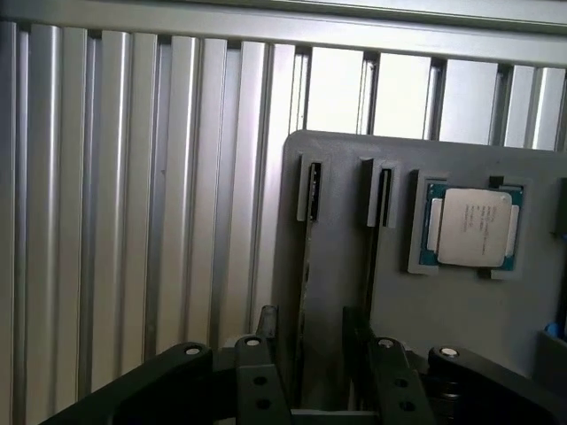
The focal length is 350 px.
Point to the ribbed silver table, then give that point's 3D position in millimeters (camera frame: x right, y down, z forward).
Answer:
[124,222], at (-94, 4, 205)

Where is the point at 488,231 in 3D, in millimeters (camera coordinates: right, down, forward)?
(112, 8, 188)

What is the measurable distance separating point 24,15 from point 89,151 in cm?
8.3

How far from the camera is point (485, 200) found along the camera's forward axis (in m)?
0.187

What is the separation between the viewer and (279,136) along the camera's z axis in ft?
0.665

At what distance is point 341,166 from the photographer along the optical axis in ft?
0.654

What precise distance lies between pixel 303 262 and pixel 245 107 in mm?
95

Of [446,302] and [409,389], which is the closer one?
[409,389]

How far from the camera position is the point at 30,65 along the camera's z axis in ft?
0.652

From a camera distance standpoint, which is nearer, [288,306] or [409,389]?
[409,389]

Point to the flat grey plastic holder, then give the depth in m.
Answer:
(340, 265), 0.203 m

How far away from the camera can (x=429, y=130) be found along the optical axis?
0.205 meters

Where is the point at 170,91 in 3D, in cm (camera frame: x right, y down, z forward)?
(-6.5, -7.2, 20.0)

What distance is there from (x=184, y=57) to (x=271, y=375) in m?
0.181

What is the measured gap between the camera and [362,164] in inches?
7.83

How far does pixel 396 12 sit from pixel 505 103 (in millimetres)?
84

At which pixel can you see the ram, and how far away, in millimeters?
(306, 258), 193 millimeters

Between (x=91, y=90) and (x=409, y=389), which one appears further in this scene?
(x=91, y=90)

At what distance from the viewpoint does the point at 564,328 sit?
0.204m

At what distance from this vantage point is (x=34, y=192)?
0.204 metres
